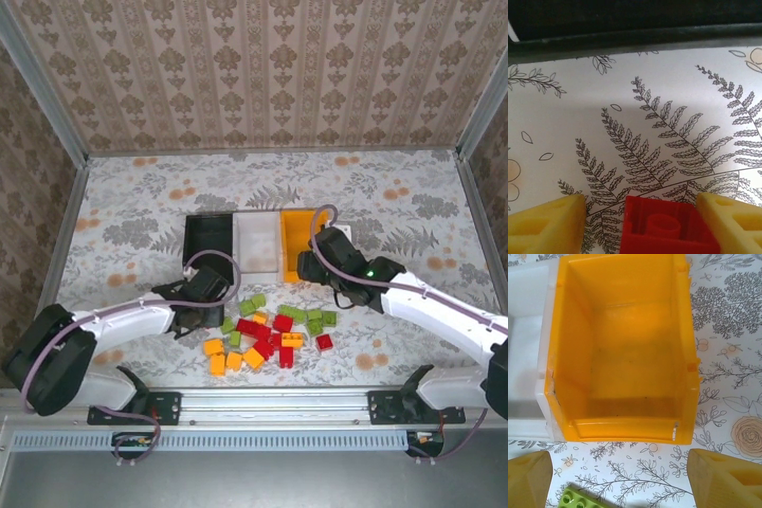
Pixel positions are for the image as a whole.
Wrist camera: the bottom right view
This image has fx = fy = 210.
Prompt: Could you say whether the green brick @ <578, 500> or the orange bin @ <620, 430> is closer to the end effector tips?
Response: orange bin

